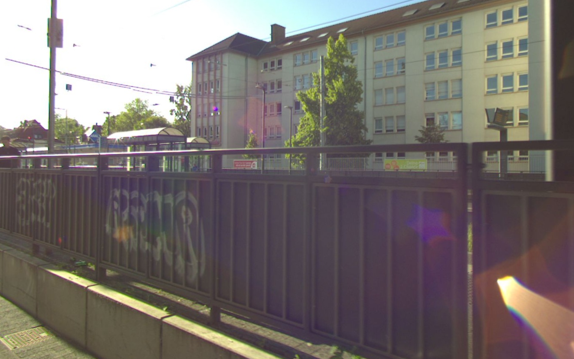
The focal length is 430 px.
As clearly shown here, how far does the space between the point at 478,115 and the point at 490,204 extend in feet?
98.5

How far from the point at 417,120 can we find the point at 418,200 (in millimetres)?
31121

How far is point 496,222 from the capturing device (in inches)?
396

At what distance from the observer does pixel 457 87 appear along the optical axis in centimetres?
4404

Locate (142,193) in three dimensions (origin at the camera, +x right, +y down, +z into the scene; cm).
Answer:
(-689, 64, 2058)

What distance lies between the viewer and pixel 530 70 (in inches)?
1550

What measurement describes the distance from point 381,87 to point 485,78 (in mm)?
11575

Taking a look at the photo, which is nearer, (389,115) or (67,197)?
(67,197)

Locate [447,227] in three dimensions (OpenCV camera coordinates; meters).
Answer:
(3.57, 1.02, 9.57)

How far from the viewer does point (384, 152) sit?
4973cm

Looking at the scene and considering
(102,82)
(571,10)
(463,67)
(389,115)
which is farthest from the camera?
(389,115)

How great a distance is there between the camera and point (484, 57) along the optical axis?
42.0m

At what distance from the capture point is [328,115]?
42775 mm

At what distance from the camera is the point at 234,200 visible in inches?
637

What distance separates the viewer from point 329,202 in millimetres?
13244

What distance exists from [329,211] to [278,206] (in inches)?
62.3

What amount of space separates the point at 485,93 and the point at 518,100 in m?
3.13

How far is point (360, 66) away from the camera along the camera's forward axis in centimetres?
5139

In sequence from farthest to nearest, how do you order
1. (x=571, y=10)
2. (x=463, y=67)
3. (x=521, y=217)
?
(x=463, y=67), (x=521, y=217), (x=571, y=10)

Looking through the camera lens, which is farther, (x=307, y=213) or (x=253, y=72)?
(x=253, y=72)

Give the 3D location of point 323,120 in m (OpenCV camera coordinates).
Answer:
(3.55, -5.67, 41.69)

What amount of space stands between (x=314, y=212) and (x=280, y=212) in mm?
1428

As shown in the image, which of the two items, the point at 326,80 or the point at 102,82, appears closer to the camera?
the point at 102,82
